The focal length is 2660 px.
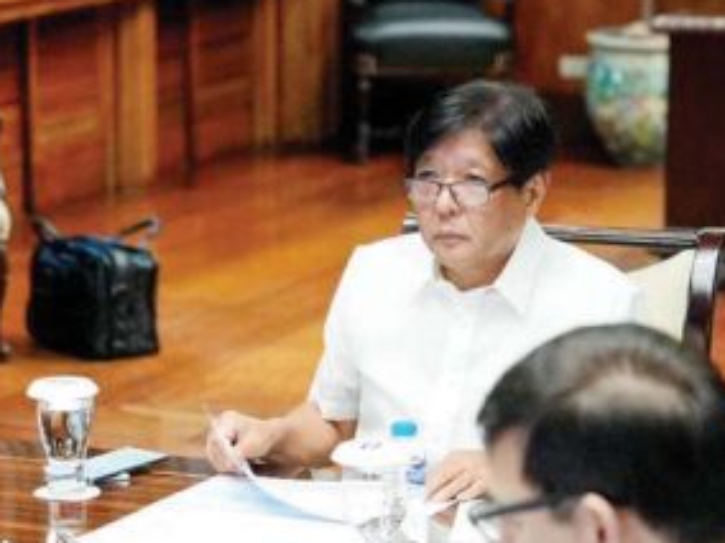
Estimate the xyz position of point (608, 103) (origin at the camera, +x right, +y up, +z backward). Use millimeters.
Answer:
(985, 673, -10698)

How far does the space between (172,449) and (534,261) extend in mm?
2414

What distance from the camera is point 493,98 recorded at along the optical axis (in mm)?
4048

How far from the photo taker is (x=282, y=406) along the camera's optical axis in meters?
6.80

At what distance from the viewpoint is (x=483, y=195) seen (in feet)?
13.1

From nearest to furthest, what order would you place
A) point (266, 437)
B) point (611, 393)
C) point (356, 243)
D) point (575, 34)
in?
point (611, 393) < point (266, 437) < point (356, 243) < point (575, 34)

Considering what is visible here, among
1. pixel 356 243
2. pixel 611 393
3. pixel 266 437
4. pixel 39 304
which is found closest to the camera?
pixel 611 393

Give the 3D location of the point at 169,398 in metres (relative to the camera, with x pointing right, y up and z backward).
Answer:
(-0.50, -0.33, -6.93)

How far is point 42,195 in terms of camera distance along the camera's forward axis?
965 centimetres

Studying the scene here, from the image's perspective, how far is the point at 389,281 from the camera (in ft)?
13.6

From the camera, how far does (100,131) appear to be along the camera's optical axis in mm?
10014

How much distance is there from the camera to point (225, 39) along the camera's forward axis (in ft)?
36.1

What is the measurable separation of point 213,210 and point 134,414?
313 cm

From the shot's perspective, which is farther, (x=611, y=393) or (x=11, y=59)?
(x=11, y=59)

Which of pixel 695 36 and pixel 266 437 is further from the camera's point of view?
pixel 695 36

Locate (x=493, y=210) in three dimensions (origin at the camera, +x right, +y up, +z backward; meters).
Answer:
(0.20, 0.09, -4.00)

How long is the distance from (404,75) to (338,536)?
766cm

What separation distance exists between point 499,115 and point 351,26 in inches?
279

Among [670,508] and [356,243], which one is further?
[356,243]

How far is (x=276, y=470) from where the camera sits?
365cm

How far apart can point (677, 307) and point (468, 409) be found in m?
0.35

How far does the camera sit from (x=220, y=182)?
412 inches

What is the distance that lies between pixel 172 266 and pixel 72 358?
1.35 m
